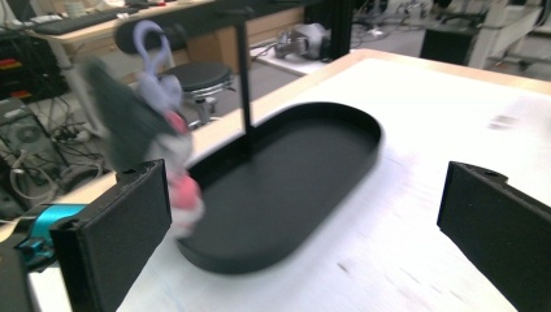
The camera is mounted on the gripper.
Give the pixel coordinates of the tray. If it isn't there, say "missing".
x=338, y=139
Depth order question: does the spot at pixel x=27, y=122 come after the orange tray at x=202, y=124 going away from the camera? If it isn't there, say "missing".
missing
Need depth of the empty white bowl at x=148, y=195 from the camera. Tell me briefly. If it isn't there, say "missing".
missing
Give me the direct distance from the toy at x=146, y=139 to the spot at pixel x=14, y=154. Answer in a sentence. If it isn't there, say "missing".
As the crow flies, the toy at x=146, y=139 to the spot at pixel x=14, y=154 is 150.6 cm.
how far away is the spot at pixel x=389, y=121 from the camera in this shot
Answer in a sentence.
The range from the camera to the spot at pixel x=389, y=121 is 44.7 cm.
